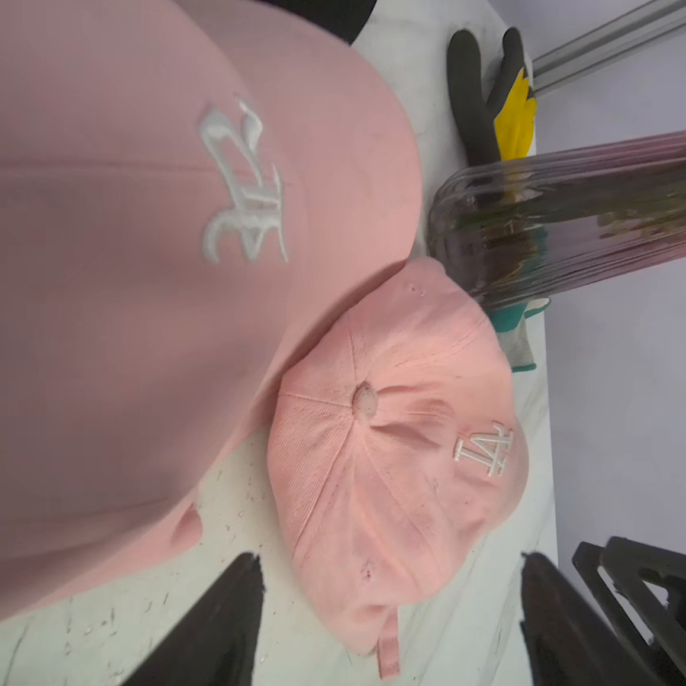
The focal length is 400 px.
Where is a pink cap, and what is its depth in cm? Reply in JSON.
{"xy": [395, 447], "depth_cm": 19.3}
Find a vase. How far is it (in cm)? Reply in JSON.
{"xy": [549, 223], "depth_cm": 25.6}
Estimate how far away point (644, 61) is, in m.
0.46
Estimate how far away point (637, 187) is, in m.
0.23
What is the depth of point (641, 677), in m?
0.06
